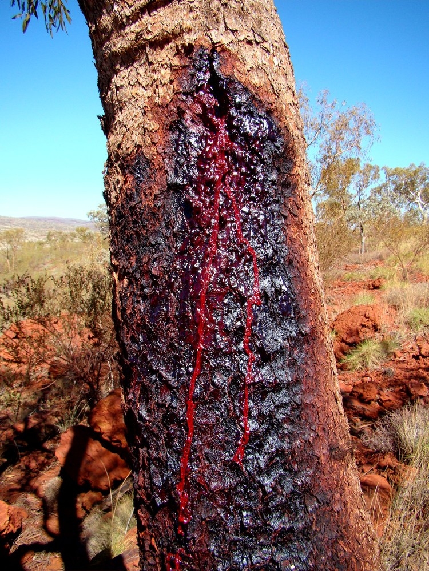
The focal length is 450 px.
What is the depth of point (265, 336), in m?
0.651
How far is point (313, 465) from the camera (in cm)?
65.7
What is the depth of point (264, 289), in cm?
66.0
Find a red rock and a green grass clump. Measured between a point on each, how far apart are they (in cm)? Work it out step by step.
Red rock: pixel (90, 459), depth ≈ 174.4 cm
Green grass clump: pixel (110, 530), depth ≈ 155.6 cm
Offset across the image ≈ 21.1 cm
Depth offset = 174.4 − 155.6 = 18.8 cm
Distance = √(offset across the image² + depth offset²) = √(21.1² + 18.8²) = 28.3 cm
